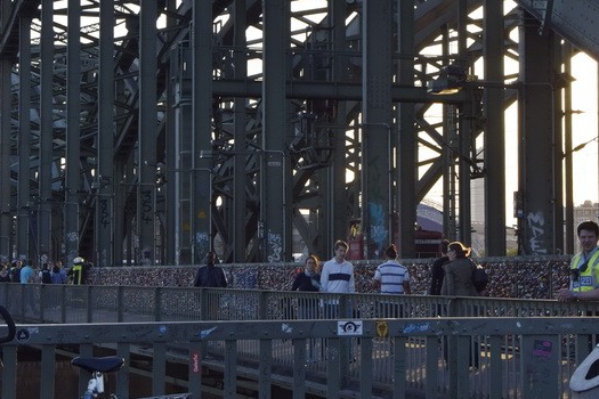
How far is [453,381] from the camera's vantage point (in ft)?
30.6

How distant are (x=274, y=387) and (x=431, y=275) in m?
6.07

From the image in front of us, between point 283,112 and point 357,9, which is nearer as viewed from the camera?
point 283,112

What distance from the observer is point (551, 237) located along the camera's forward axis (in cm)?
2202

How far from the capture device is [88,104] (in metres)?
64.0

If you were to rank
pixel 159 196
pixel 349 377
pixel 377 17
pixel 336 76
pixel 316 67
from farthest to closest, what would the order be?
1. pixel 159 196
2. pixel 316 67
3. pixel 336 76
4. pixel 377 17
5. pixel 349 377

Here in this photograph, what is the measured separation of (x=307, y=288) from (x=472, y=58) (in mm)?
17797

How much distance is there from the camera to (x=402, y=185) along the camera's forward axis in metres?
27.8

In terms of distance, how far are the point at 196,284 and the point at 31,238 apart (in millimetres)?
32557

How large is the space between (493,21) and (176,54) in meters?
7.02

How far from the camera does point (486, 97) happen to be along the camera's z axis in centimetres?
2930

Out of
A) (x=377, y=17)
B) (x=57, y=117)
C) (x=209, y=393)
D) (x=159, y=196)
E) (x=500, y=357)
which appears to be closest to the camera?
(x=500, y=357)

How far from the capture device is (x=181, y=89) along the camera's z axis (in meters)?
33.5

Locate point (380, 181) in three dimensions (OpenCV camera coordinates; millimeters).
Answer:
(1306, -285, 25846)

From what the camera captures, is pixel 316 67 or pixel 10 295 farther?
pixel 316 67

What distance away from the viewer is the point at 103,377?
7314 mm

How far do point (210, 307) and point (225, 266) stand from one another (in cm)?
894

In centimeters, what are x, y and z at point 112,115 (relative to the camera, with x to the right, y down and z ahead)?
(-486, -219, 4200)

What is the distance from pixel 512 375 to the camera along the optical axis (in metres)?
9.55

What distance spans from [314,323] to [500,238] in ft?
62.9

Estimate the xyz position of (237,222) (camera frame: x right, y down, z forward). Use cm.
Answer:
(-126, 48, 3315)

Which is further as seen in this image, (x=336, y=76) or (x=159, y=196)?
(x=159, y=196)

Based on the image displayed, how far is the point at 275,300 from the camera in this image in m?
18.4
